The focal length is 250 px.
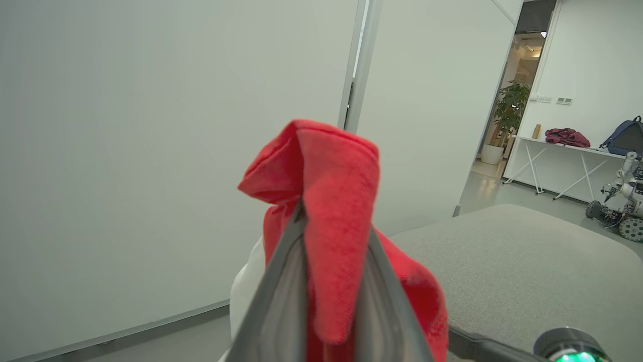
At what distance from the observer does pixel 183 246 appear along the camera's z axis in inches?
22.67

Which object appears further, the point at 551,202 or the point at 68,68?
the point at 551,202

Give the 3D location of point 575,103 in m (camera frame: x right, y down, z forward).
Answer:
(3.359, -0.914, 3.108)

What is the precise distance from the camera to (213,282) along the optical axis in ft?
2.143

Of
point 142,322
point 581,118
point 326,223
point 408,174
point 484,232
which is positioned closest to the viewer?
point 326,223

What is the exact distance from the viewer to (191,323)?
674 millimetres

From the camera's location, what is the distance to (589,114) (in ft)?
9.792

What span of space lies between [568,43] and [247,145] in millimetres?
4648

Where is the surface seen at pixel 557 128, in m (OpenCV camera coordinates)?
(3.165, -0.595, 3.193)

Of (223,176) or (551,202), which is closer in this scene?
(223,176)

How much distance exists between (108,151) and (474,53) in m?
1.321

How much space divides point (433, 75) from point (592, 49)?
3.814m

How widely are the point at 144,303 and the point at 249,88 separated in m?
0.563

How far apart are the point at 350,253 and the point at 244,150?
569 millimetres

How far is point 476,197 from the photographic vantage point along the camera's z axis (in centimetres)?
294.6

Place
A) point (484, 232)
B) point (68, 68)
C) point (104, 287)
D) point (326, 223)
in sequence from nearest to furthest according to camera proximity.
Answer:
point (326, 223) → point (68, 68) → point (104, 287) → point (484, 232)

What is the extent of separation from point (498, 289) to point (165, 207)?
0.714m

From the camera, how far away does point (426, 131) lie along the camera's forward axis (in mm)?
1031

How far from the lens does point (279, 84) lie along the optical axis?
1.949 feet

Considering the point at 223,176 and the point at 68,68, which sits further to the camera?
the point at 223,176

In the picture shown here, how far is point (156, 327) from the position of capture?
0.641m

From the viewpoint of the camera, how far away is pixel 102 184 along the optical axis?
1.467ft

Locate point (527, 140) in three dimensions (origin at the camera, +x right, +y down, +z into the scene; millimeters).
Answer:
(3037, -485, 3570)
